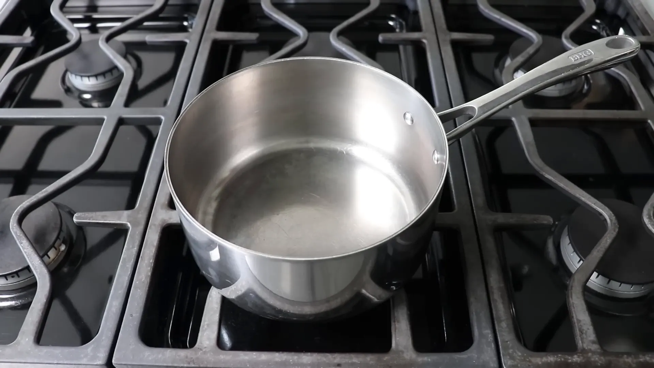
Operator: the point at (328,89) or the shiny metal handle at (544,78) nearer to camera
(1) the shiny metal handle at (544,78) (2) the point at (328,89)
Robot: (1) the shiny metal handle at (544,78)
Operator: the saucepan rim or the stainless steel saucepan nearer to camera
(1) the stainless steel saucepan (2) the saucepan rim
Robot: (2) the saucepan rim
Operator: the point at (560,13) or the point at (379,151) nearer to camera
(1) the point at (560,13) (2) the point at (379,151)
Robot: (2) the point at (379,151)
